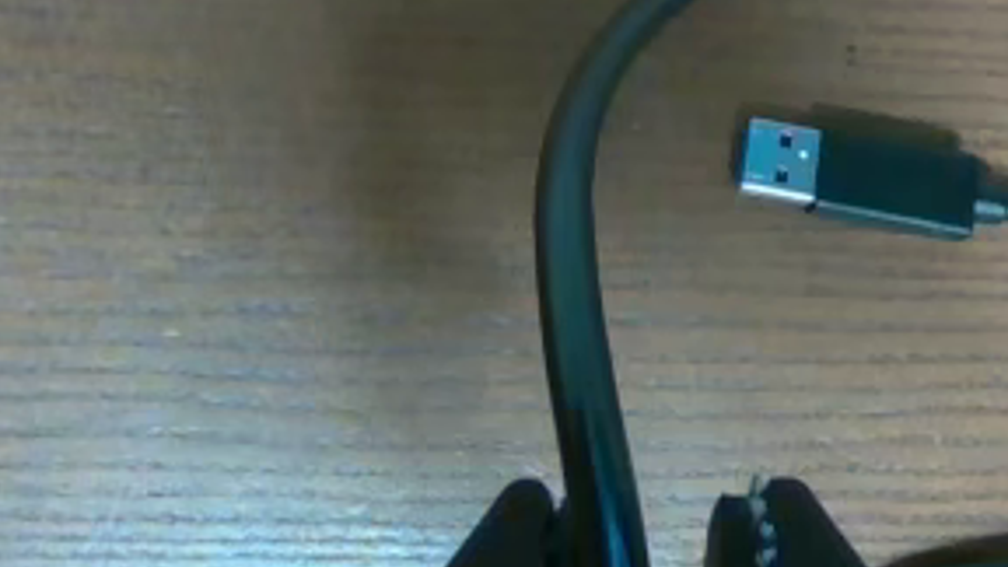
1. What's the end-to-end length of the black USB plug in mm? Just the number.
43
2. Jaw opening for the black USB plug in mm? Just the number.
14
